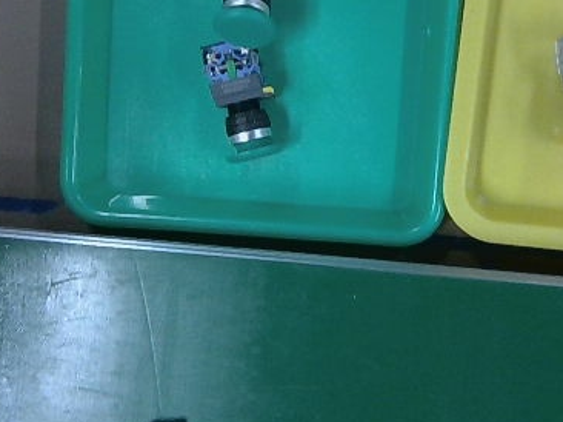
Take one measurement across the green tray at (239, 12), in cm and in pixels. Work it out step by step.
Physical size ≈ 25.0 cm
Edge pixels: (69, 2), (457, 25)
Size in pixels = √((457 − 69)² + (25 − 2)²) = 389 px
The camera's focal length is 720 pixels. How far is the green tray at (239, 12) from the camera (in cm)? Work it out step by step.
Distance = focal length × physical size ÷ size in pixels = 720 × 25.0 ÷ 389 = 46.3 cm
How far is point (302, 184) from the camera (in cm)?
49.3
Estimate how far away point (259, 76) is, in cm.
46.0
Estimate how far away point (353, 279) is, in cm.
43.0
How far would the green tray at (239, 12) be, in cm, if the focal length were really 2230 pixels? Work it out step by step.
Distance = focal length × physical size ÷ size in pixels = 2230 × 25.0 ÷ 389 = 143.3 cm
